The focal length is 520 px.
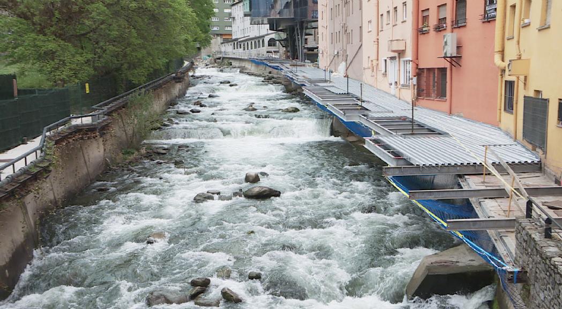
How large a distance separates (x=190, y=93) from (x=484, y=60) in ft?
112

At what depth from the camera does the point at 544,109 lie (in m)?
12.8

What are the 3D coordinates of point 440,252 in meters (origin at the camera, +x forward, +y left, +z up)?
(11.38, -3.50, -2.15)

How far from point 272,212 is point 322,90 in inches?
685

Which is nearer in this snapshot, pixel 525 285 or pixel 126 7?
pixel 525 285

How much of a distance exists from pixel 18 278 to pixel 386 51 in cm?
2488

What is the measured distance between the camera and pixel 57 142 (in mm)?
17484

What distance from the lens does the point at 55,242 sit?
14.2m

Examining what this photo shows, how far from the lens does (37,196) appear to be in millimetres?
14875

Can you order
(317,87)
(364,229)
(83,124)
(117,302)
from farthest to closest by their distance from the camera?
(317,87), (83,124), (364,229), (117,302)

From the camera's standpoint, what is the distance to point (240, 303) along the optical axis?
1077 cm

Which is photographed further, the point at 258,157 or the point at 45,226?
the point at 258,157

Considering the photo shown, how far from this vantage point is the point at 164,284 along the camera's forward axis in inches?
461

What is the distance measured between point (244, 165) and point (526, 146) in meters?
11.9

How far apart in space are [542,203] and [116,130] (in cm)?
1877

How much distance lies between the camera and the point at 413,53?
25219mm

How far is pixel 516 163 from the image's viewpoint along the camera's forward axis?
12555 mm

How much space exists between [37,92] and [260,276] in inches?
550

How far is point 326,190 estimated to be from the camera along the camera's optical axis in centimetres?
1842

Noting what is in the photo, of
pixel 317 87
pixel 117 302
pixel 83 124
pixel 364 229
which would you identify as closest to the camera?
pixel 117 302

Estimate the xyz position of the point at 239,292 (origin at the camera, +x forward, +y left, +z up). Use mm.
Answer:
(11188, 905, -2975)

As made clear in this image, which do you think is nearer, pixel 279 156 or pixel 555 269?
pixel 555 269

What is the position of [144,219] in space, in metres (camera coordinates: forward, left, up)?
(15.85, 4.19, -2.00)
